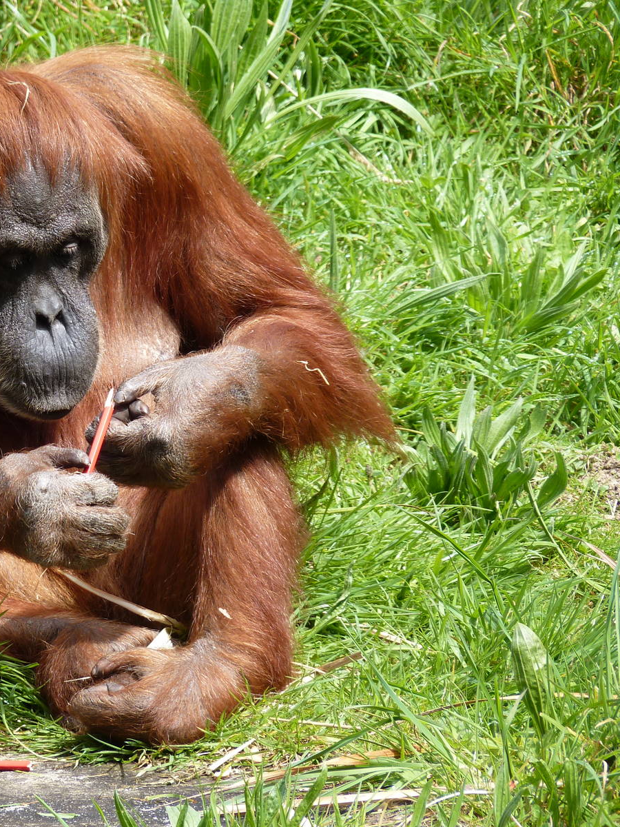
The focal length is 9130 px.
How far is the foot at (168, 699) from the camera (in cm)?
796.0
